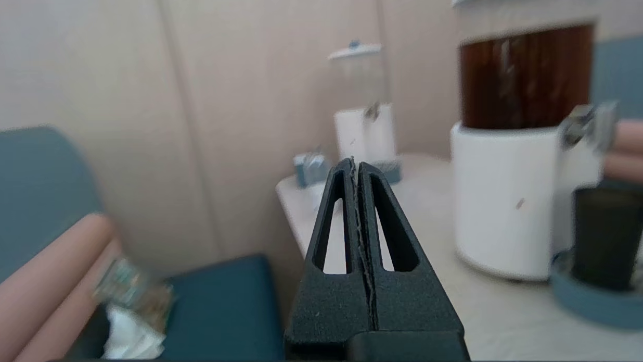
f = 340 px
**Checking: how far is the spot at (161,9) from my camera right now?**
~1269 mm

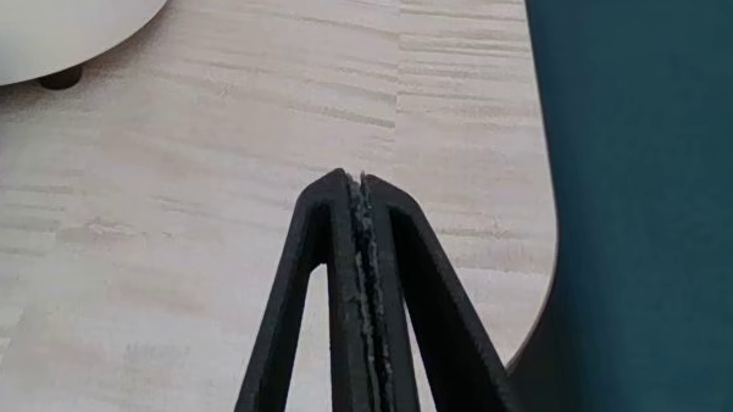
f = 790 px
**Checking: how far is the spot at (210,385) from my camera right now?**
~257 mm

